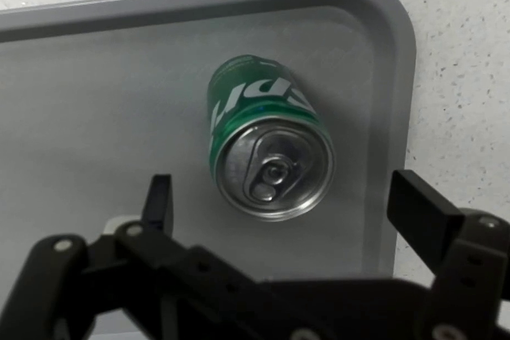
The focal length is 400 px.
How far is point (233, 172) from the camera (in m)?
0.182
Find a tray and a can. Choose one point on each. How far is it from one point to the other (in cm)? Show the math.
Tray: pixel (25, 109), depth ≈ 27.7 cm
Can: pixel (271, 149), depth ≈ 17.5 cm
Difference across the image ≈ 15.4 cm
Depth difference = 27.7 - 17.5 = 10.2 cm
Distance = √(difference across the image² + depth difference²) = √(15.4² + 10.2²) = 18.5 cm
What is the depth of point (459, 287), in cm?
8.0
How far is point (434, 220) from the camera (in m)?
0.128
